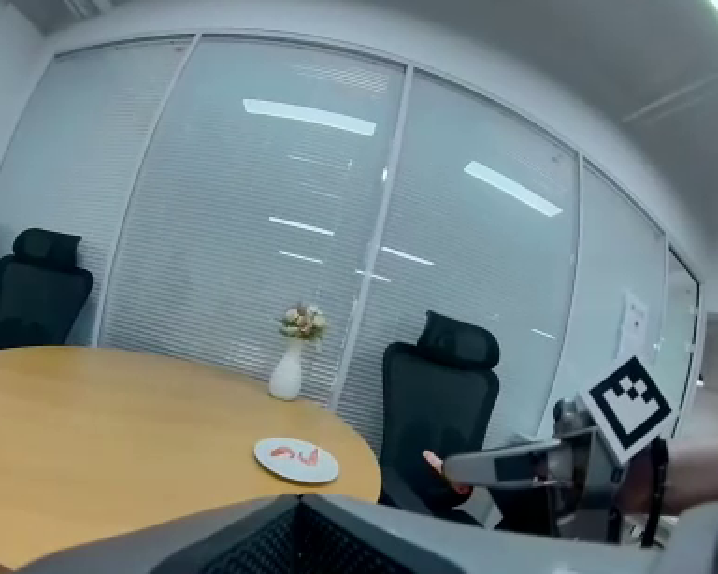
[request] Check whether the plate located at [296, 460] lies at a greater depth than pixel [221, 303]. (yes/no)
[reply] No.
[request] Which object has the greater depth, pixel [219, 193] or pixel [466, 300]?
[reply] Pixel [466, 300].
[request] I'd like to know which is nearer the camera: pixel [479, 150] or pixel [273, 137].
[reply] Pixel [273, 137].
[request] Quick one: depth of pixel [335, 339]? Give it in cm.
[reply] 110.2 centimeters.
[request] From this vantage point, how far off is pixel [356, 150]? Give it in cm.
[reply] 121.5 centimeters.
